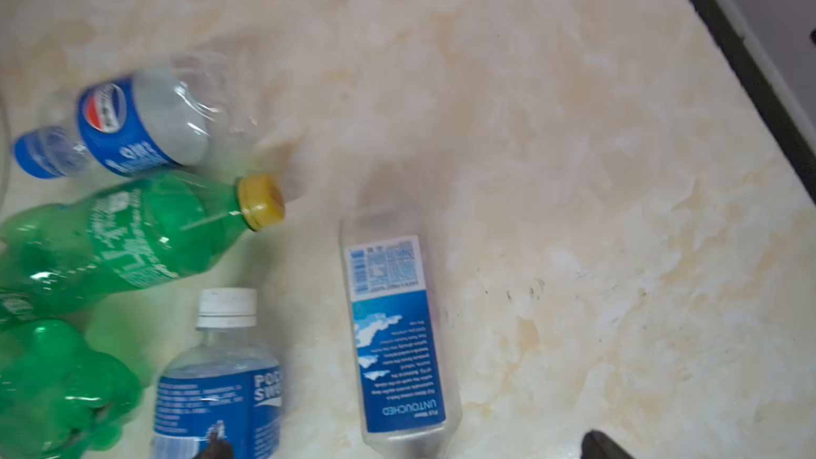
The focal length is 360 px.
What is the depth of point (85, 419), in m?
0.193
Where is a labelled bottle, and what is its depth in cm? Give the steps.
Location: (409, 395)
Edge pixels: (356, 375), (442, 366)
Apparent size = √((442 − 356)² + (375 − 366)²) = 86 px
Physical size ≈ 4.4 cm
Depth = focal length × physical size / apparent size = 360 × 4.4 / 86 = 18.4 cm
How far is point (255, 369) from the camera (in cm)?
19.1
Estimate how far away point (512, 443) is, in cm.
22.3
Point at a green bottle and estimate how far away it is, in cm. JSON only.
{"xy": [152, 230], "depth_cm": 19.2}
